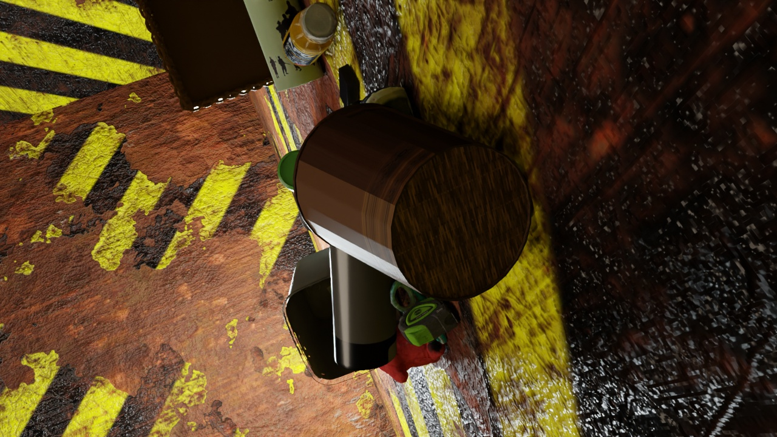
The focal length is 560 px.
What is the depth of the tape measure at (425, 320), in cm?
66.9
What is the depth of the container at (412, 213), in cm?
41.6
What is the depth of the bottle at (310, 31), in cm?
69.3
